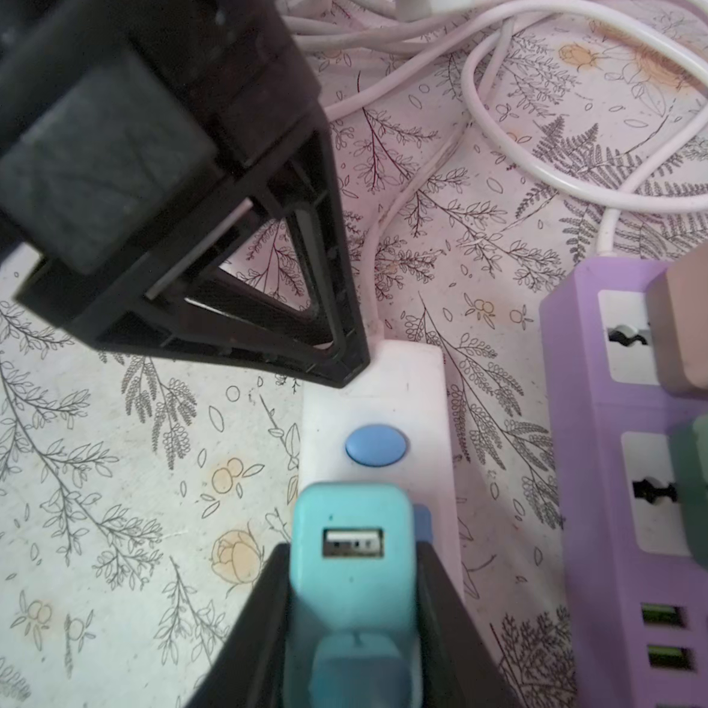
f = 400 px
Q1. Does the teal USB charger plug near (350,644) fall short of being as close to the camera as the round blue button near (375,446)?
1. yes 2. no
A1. 2

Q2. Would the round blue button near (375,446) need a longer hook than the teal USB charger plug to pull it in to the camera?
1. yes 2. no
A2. 1

